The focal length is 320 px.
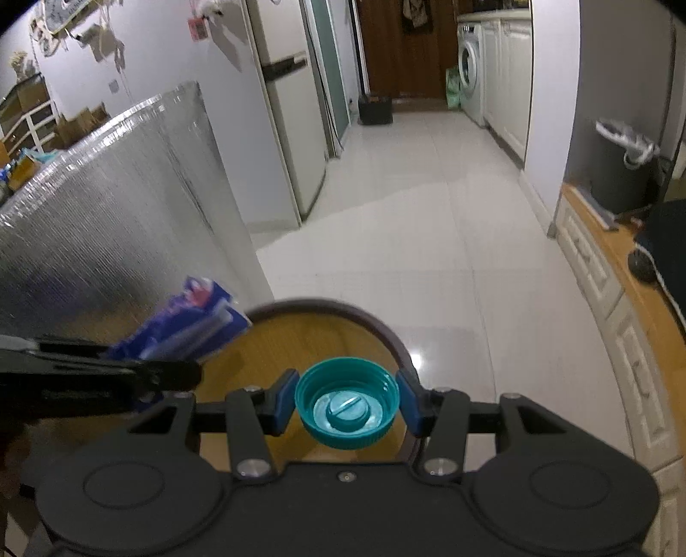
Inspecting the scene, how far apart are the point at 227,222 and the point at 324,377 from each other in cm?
51.1

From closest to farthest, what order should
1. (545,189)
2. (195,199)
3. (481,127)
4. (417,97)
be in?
1. (195,199)
2. (545,189)
3. (481,127)
4. (417,97)

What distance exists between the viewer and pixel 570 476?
44 millimetres

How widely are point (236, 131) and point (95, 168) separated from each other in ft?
3.03

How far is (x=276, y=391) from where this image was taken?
0.365 feet

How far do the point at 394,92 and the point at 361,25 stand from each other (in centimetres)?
75.6

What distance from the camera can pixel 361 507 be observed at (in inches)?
1.82

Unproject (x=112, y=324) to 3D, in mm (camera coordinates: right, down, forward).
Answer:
(-289, 34, 307)

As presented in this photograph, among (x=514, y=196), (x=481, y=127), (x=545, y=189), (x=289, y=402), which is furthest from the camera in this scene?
(x=481, y=127)

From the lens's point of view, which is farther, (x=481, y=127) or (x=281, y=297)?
(x=481, y=127)

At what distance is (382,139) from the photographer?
1.97 m

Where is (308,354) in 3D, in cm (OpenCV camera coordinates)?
(-5.5, 7.6, 41.5)

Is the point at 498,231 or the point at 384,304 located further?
the point at 498,231

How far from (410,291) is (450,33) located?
2656 millimetres

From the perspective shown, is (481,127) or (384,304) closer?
(384,304)

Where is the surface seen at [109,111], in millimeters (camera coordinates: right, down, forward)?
(-1065, -823, 920)

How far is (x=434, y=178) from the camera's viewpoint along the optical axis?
4.963 ft

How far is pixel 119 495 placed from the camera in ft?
0.12

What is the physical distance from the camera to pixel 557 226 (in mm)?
1053

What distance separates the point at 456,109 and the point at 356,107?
0.90 m

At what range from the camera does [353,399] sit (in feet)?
0.43

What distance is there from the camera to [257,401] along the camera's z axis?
9.9 centimetres

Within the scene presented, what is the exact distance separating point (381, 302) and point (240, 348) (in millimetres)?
666
